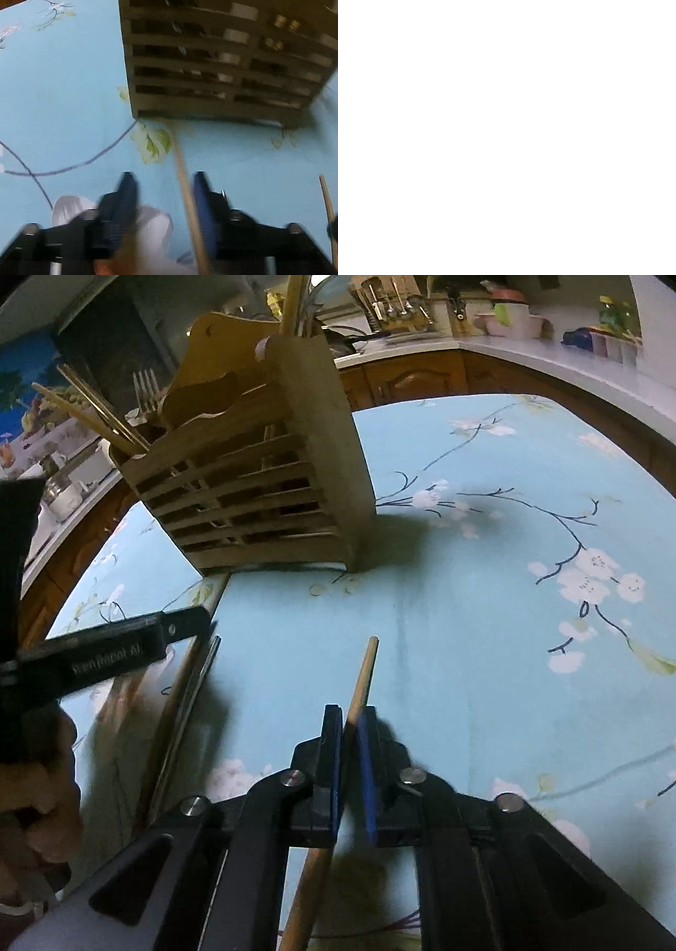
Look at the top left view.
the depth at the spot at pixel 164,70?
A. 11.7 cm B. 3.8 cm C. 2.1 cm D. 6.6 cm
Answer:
A. 11.7 cm
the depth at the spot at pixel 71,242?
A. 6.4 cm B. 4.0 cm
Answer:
A. 6.4 cm
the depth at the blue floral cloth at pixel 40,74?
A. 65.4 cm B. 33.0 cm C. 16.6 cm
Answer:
C. 16.6 cm
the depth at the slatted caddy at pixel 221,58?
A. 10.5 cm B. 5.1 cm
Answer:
A. 10.5 cm
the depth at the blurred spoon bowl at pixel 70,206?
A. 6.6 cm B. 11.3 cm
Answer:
B. 11.3 cm
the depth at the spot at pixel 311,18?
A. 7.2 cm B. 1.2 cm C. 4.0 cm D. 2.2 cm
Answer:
A. 7.2 cm
